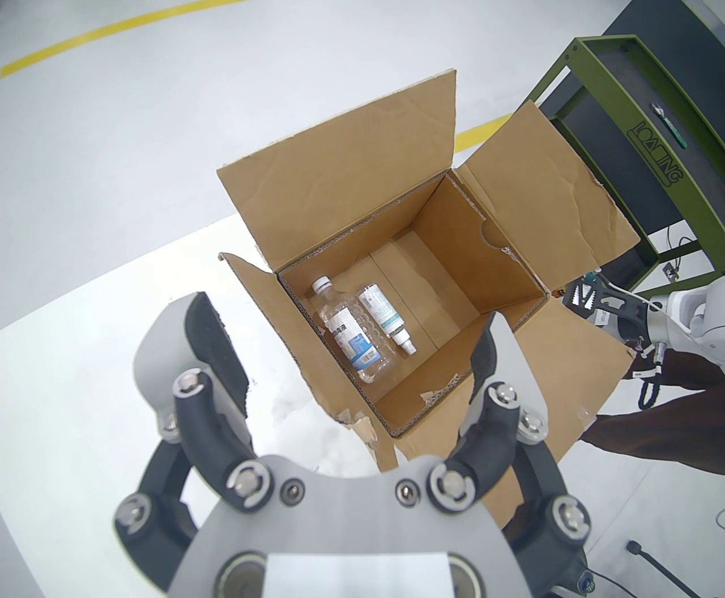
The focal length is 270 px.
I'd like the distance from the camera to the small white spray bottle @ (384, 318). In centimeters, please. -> I'd say 45.8 cm.
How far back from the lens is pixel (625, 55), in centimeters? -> 68.7 cm, roughly.
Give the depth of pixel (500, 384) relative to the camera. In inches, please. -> It's about 3.6 in away.
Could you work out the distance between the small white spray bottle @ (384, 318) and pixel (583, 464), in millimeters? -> I get 1375 mm.
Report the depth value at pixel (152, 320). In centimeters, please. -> 42.2 cm or so.
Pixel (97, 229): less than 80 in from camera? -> Yes
